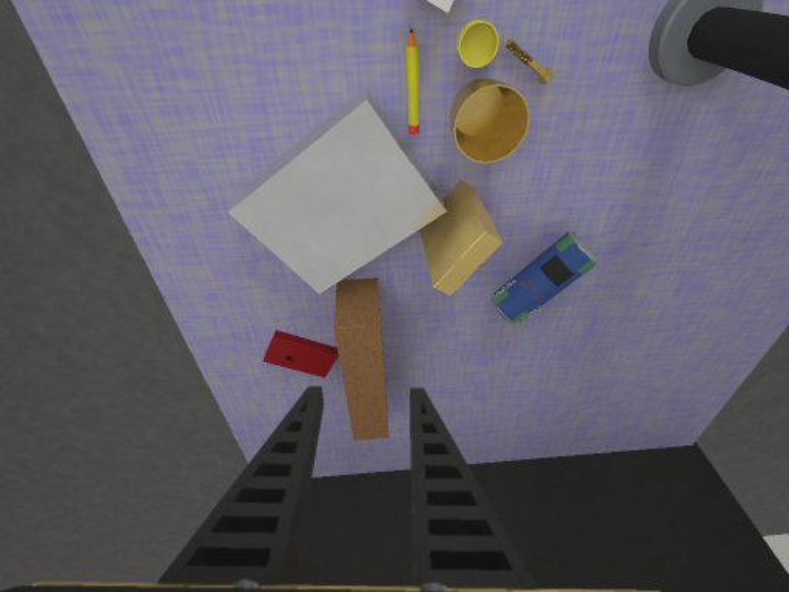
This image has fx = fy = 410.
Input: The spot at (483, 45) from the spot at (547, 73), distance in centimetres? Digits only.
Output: 6.8
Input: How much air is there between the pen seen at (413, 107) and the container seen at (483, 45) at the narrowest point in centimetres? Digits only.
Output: 3.6
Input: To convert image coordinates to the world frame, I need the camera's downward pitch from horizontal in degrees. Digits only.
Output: 50
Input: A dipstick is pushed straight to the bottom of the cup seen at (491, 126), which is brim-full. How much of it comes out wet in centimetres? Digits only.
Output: 5.5
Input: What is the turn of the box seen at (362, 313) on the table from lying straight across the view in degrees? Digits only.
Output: 88
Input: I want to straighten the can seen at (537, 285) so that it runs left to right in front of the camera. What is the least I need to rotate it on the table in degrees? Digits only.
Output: 50
